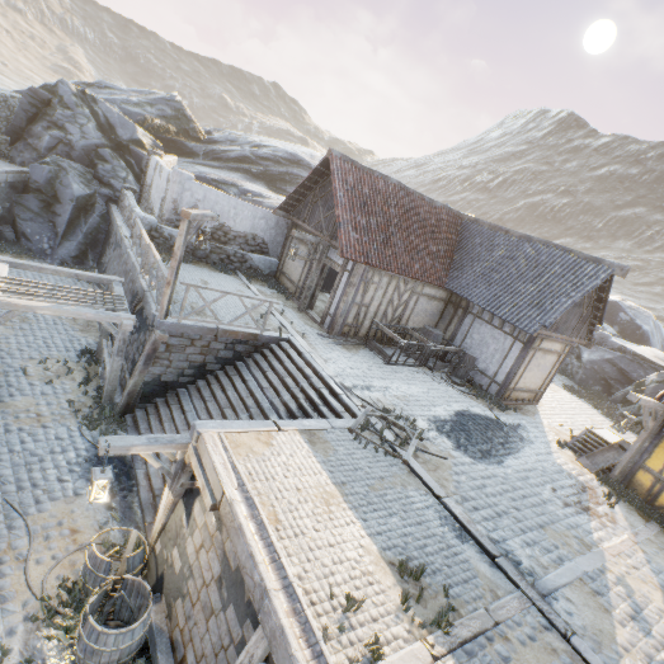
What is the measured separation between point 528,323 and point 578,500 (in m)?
5.82

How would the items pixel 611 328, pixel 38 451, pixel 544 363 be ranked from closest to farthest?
pixel 38 451
pixel 544 363
pixel 611 328

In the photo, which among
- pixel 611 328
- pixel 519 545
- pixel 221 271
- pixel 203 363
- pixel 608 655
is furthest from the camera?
pixel 611 328

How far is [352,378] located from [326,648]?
7841 millimetres

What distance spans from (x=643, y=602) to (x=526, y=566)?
8.44ft

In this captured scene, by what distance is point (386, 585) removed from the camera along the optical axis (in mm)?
5816

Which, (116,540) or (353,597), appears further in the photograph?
(116,540)

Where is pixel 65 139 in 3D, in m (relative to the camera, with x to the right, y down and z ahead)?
(-13.42, -9.70, 21.13)

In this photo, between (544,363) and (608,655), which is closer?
(608,655)

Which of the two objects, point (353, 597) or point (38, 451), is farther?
point (38, 451)

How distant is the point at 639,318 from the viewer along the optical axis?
3150 cm

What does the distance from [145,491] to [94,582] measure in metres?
2.70

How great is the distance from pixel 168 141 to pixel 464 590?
3115cm

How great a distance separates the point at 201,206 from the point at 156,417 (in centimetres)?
949

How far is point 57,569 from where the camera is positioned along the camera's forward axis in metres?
7.58

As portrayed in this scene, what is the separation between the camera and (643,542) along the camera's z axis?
9544 millimetres

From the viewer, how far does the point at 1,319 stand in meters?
9.64

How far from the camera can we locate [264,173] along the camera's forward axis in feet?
98.9

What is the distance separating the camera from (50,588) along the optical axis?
285 inches

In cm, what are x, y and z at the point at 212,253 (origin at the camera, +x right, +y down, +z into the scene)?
(-511, -336, 1772)

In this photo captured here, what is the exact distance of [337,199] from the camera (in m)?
14.1

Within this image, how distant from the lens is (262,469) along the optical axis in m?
7.16

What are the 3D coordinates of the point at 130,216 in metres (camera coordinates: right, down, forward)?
(-8.84, -5.05, 18.24)
